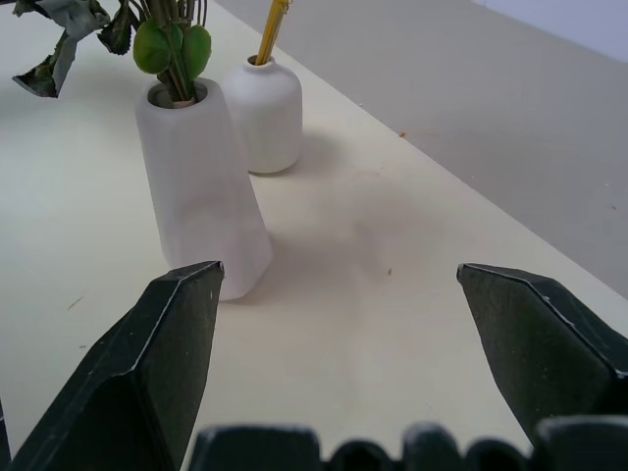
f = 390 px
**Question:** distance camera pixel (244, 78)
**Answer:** 31.6 cm

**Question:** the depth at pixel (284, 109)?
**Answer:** 33.3 cm

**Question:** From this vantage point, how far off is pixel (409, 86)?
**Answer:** 50.6 cm

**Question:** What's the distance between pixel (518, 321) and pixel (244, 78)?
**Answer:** 29.5 cm

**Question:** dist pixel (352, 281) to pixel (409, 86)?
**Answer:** 32.4 cm

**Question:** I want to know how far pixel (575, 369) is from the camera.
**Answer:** 6.2 cm

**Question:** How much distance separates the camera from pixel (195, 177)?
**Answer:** 20.8 cm

